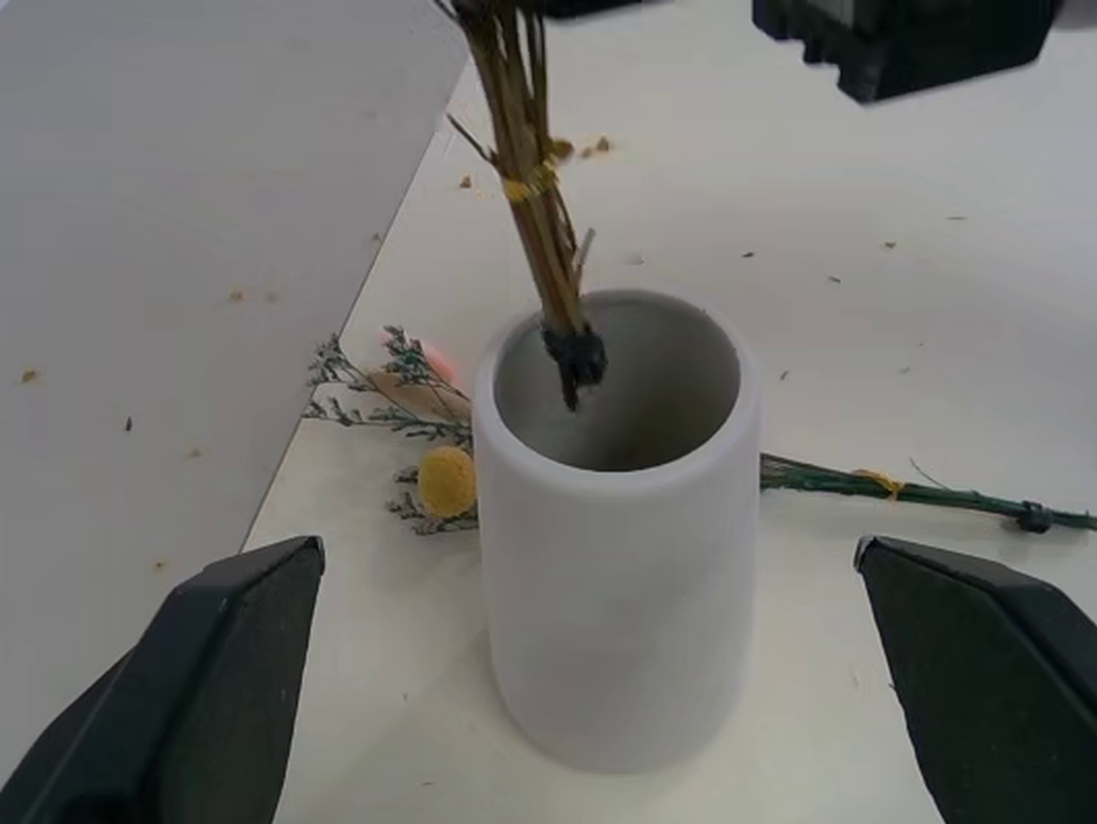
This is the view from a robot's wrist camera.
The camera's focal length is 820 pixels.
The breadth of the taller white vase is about 64 millimetres.
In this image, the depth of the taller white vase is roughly 159 millimetres.
